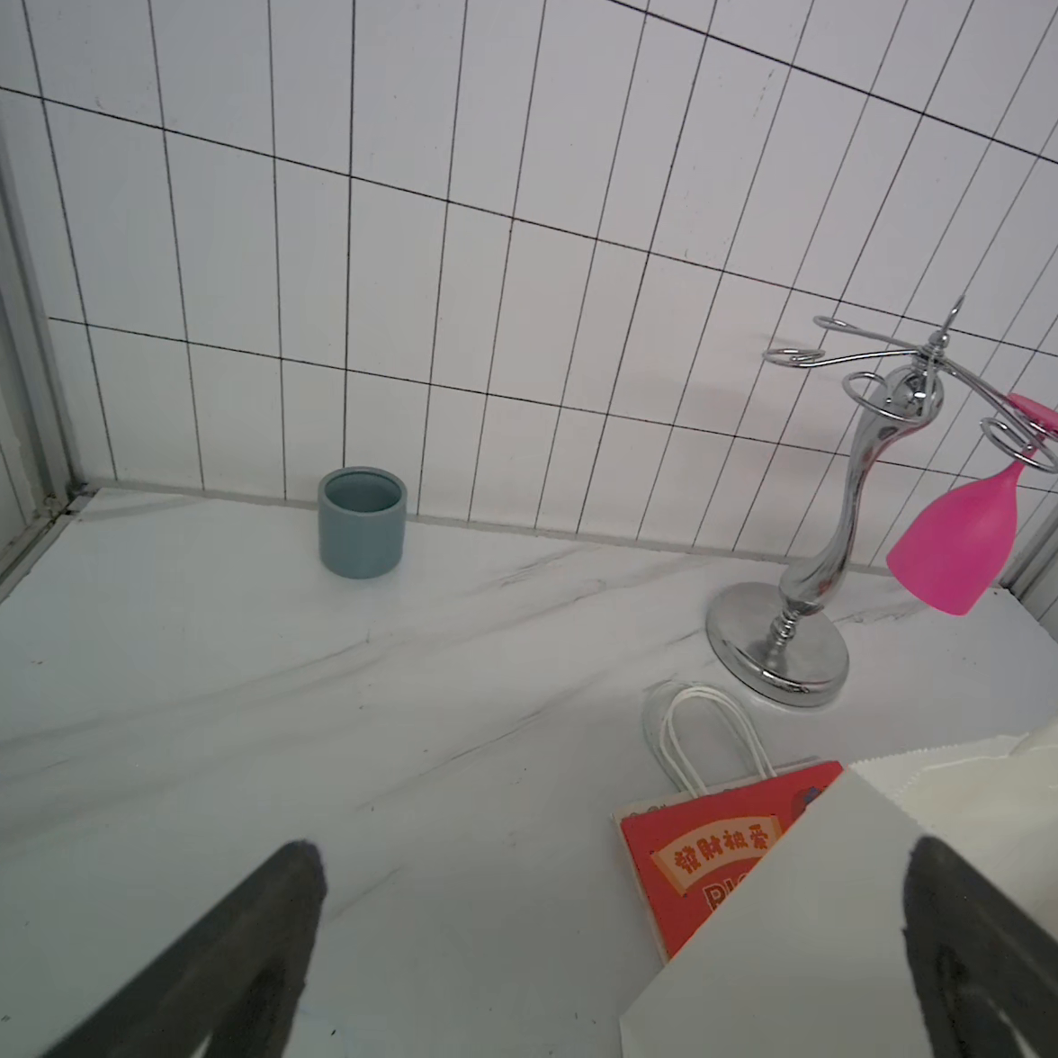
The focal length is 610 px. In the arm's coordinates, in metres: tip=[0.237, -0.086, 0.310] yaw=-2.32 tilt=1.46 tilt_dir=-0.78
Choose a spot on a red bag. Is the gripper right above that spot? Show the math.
Red bag: pixel (714, 866)
Going straight down, the gripper lands: below the picture
Offset right in the picture ~ 0.165 m
Offset up in the picture ~ 0.168 m
Picture right, in the arm's axes = (cos(yaw), sin(yaw)) = (cos(-2.32), sin(-2.32)) = (-0.681, -0.732)
Picture up, in the arm's axes = (-sin(yaw), cos(yaw)) = (0.732, -0.681)
Move = offset right * picture right + offset up * picture up = 0.165 * (-0.681, -0.732) + 0.168 * (0.732, -0.681) = (0.011, -0.235) m
Goal = tip + move = (0.237, -0.086) + (0.011, -0.235) = (0.248, -0.321) m
Distance to move = sqrt(0.011**2 + (-0.235)**2) = 0.235 m
Lined up (within 0.02 m)? 0.235 >= 0.02, so no
